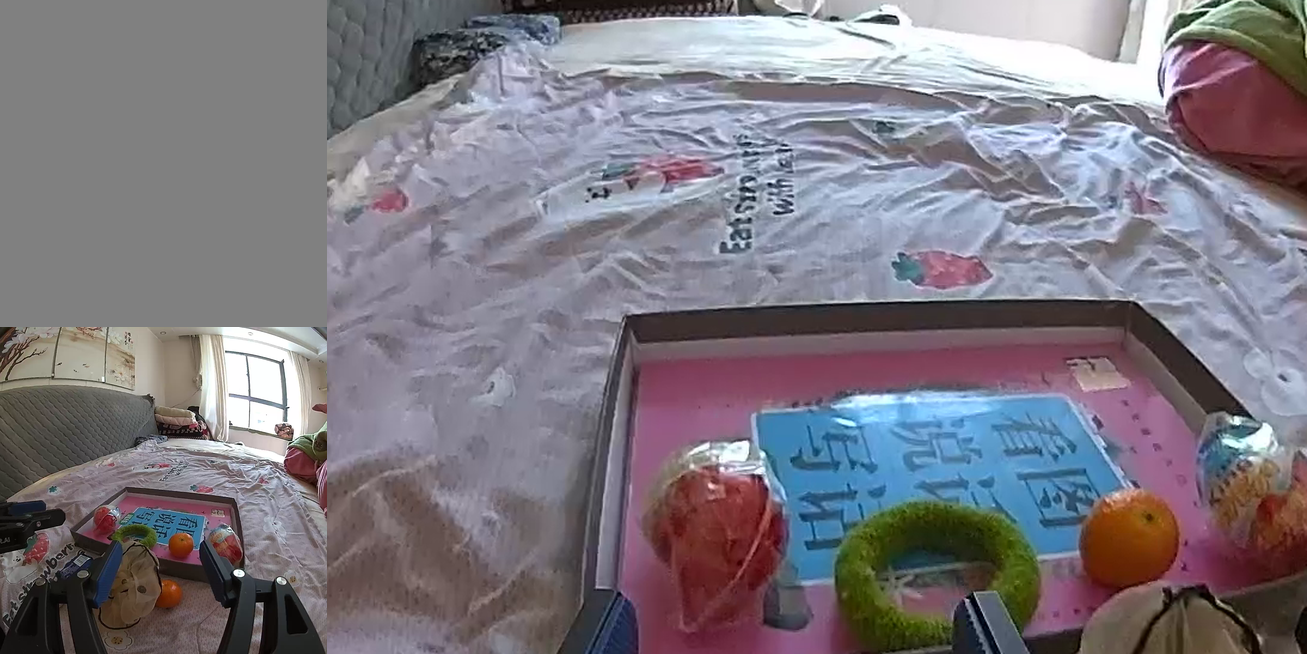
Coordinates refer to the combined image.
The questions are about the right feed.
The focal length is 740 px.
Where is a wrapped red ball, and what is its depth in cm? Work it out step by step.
Pixel: (715, 529)
Edge pixels: (686, 449), (745, 612)
Size in pixels = sqrt((745 - 686)^2 + (612 - 449)^2) = 173 px
Actual size: about 5.9 cm
Distance from the camera = focal length * actual size / size in pixels = 740 * 5.9 / 173 = 25.2 cm
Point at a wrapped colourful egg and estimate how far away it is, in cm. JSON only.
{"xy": [1269, 487], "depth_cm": 24.6}
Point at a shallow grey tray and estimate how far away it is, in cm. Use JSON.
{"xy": [613, 480], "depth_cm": 30.0}
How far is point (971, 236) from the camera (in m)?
0.551
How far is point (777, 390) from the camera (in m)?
0.375
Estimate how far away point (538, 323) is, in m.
0.405
